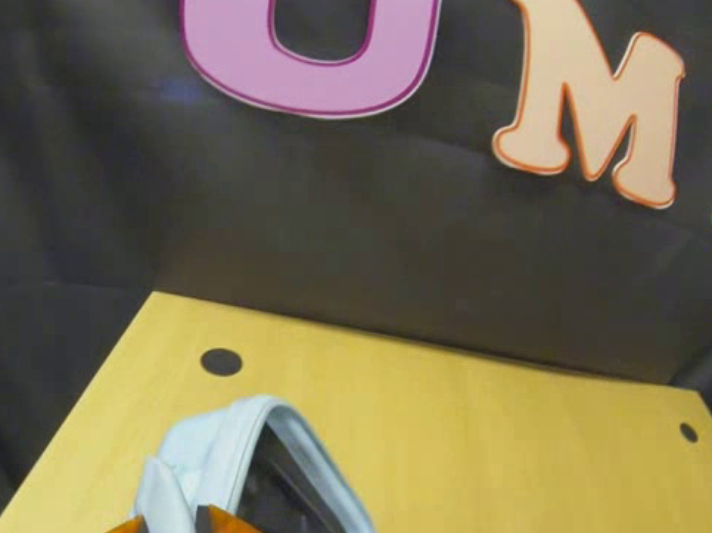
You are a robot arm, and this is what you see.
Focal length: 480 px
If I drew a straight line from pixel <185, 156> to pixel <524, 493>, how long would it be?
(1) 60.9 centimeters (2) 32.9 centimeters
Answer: (1)
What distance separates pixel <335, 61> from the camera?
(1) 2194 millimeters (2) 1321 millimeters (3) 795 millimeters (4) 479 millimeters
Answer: (4)
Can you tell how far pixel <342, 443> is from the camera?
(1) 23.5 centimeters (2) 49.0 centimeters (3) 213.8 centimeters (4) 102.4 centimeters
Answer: (2)
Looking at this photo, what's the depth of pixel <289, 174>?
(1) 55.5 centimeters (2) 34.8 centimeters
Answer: (1)
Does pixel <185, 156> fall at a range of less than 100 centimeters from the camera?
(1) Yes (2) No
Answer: (1)
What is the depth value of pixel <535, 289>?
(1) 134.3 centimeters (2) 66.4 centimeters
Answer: (2)
